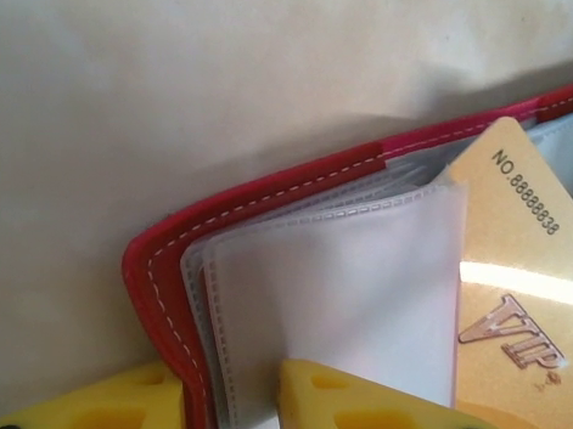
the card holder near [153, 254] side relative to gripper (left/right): left
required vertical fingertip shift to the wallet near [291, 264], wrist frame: up 2 cm
